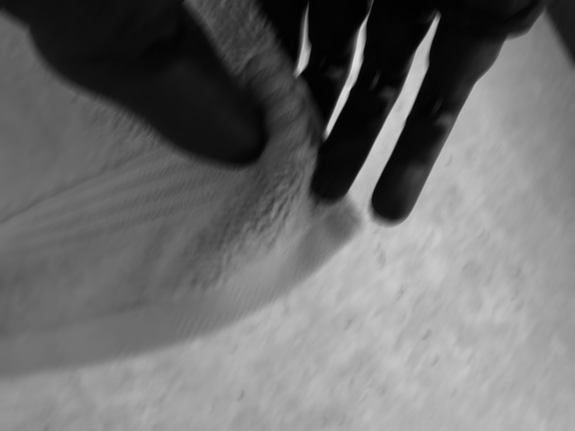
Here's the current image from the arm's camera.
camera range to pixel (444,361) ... 66.9 cm.
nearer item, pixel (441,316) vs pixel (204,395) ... Pixel (204,395).
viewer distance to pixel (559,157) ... 89.0 cm.
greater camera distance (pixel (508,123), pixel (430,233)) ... Pixel (508,123).
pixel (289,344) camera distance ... 57.1 cm.
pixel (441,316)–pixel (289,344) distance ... 31.6 cm.
